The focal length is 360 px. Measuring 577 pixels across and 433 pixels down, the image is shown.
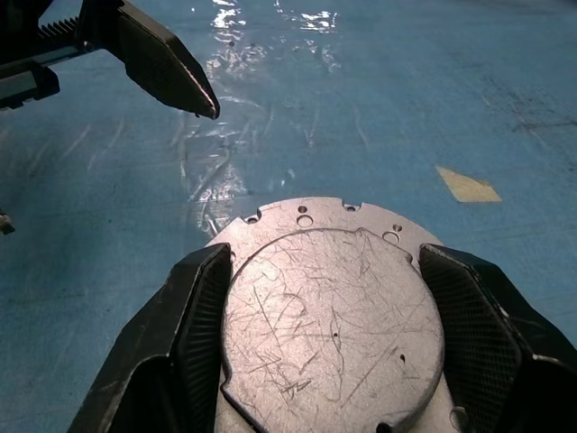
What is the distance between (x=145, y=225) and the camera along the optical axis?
6.52 inches

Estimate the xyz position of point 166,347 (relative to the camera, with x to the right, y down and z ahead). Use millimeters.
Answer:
(-20, 22, 61)

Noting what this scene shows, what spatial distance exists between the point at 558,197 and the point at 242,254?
0.623ft

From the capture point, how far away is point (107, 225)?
165 millimetres

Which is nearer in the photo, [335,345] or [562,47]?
[335,345]

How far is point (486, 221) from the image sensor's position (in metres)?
0.181

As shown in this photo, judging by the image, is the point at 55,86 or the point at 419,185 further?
the point at 419,185

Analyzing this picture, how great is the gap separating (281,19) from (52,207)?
0.861 ft

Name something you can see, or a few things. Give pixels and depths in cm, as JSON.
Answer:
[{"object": "lid", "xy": [334, 316], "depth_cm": 8.4}]

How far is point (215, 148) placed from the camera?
7.99 inches

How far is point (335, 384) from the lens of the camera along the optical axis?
74 mm

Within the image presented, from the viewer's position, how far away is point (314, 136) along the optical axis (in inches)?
8.50

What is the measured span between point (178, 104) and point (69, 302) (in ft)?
0.292

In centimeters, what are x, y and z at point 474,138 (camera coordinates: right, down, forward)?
(12.2, -5.2, 22.6)

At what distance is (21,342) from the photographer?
5.05 inches

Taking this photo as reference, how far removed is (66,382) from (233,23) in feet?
0.995

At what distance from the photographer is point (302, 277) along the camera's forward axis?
0.299 feet

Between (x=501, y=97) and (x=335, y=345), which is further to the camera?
(x=501, y=97)
